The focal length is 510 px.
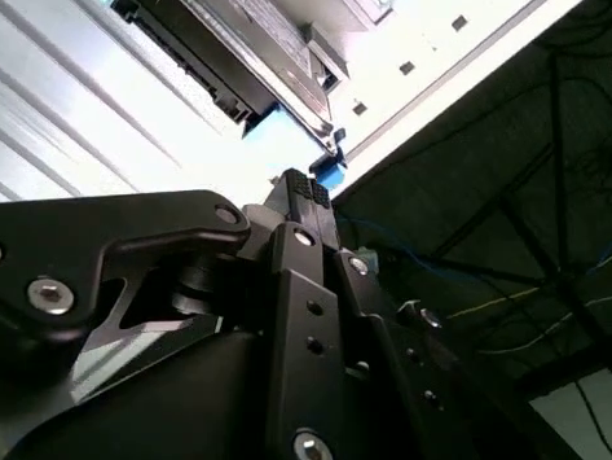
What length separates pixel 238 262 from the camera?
113mm

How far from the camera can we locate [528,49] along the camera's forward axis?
116.0 centimetres

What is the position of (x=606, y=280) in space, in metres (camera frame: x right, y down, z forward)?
(0.838, 0.142, 1.492)

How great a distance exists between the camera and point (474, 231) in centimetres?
136.7

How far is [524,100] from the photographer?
1.22 m

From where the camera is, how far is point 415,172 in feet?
4.27

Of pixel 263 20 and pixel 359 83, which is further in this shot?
pixel 359 83

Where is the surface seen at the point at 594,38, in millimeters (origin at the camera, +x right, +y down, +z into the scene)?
(619, -412, 1158)

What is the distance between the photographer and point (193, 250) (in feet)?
0.34

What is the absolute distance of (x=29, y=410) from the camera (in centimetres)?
6.5

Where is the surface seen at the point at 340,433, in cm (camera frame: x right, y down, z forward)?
(0.5, 2.8, 7.1)

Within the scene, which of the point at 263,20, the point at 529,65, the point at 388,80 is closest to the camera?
the point at 263,20

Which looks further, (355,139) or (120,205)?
(355,139)

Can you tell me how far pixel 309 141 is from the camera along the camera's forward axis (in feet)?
0.66

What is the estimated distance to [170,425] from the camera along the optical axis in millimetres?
66

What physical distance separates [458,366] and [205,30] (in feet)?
0.46

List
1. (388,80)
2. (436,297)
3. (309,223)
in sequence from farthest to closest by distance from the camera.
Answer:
(436,297) → (388,80) → (309,223)

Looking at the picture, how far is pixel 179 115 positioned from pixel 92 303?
30.5cm

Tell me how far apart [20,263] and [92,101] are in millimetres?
314

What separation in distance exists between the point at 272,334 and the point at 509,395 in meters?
0.06

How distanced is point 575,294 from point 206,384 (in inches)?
42.09

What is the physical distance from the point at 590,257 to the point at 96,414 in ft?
5.22

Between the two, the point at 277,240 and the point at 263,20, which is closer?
the point at 277,240
